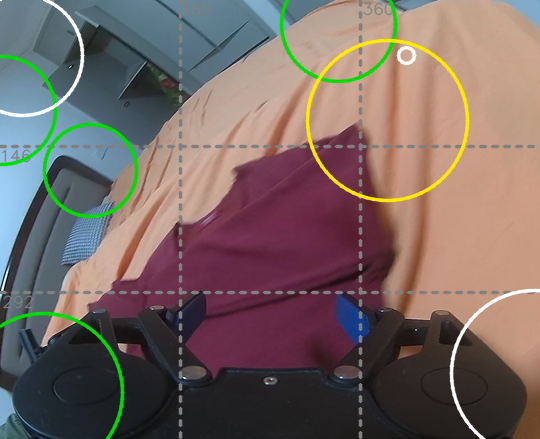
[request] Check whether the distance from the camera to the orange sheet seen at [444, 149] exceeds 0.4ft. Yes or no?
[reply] yes
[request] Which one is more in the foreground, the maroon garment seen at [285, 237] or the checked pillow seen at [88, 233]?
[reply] Should be the maroon garment.
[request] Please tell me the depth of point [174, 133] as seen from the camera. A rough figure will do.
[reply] 4ft from the camera.
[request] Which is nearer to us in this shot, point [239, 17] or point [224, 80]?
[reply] Point [224, 80] is closest.
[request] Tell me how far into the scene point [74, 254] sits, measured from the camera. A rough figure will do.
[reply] Roughly 4ft from the viewpoint.
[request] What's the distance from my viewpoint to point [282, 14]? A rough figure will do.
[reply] About 6ft from the camera.
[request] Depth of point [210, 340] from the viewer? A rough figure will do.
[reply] Approximately 1ft.
